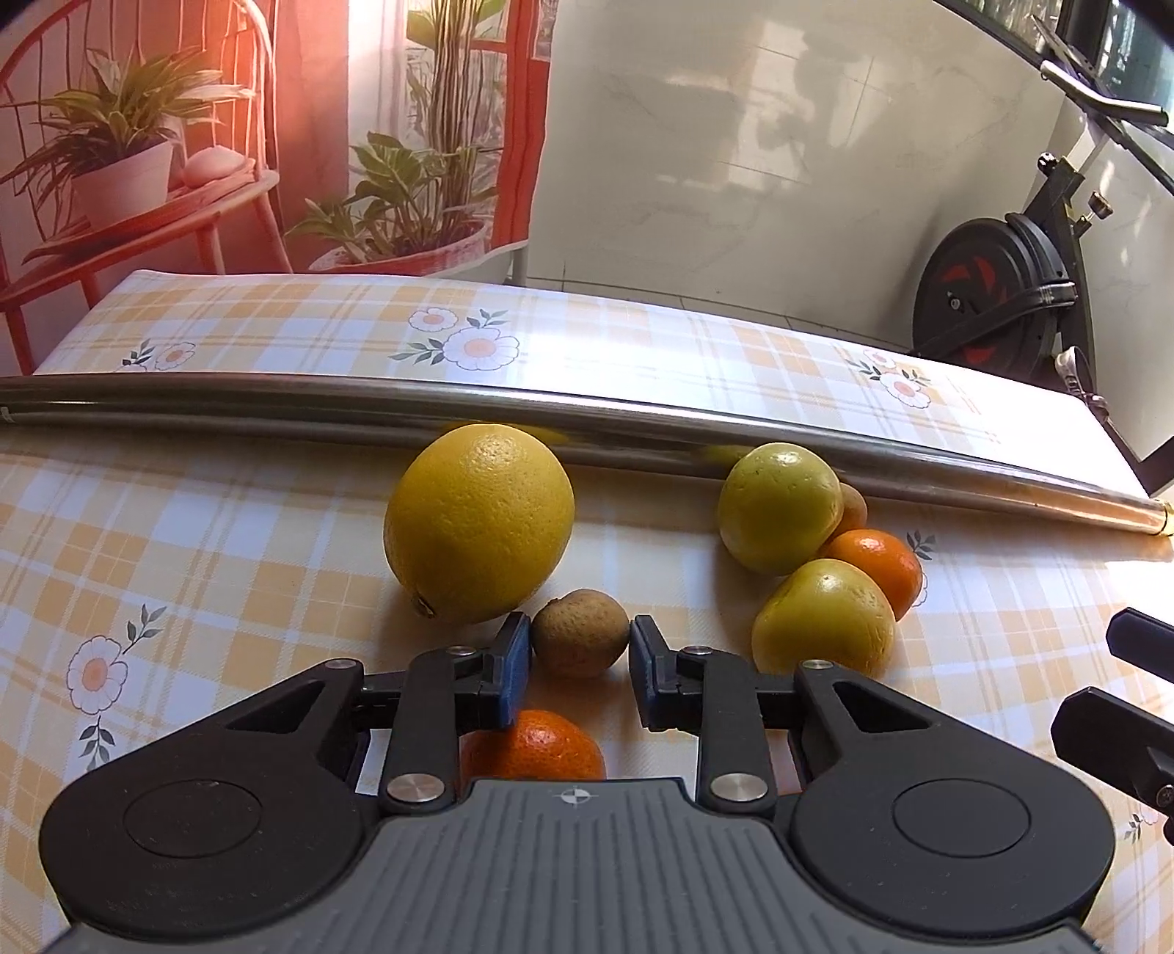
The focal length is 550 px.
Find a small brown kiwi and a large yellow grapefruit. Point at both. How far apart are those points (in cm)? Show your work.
Small brown kiwi: at (580, 635), depth: about 14.6 cm
Large yellow grapefruit: at (481, 523), depth: about 14.3 cm
Gap in the image plane: about 4.0 cm
Depth gap = 14.6 - 14.3 = 0.3 cm
Total distance = sqrt(gap in the image plane^2 + depth gap^2) = sqrt(4.0^2 + 0.3^2) = 4.0 cm
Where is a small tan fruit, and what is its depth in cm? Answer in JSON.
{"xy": [853, 506], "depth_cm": 19.9}
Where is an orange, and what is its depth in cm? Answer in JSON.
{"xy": [533, 749], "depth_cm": 12.0}
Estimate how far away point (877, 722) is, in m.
0.077
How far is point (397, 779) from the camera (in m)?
0.060
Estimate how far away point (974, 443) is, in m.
0.286
